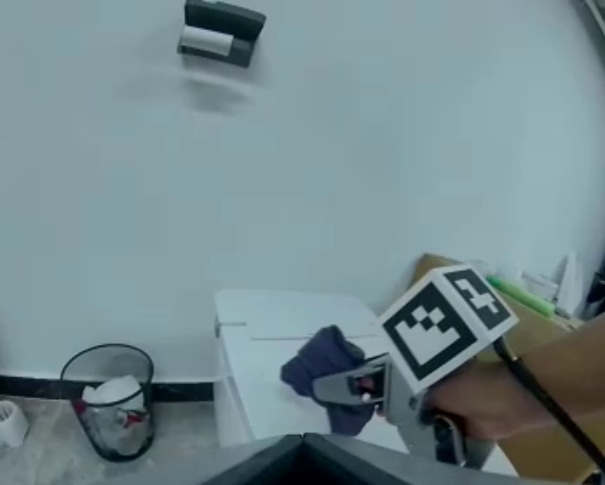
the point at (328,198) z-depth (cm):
75
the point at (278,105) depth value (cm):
64
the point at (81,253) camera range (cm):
56
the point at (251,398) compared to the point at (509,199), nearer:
point at (251,398)
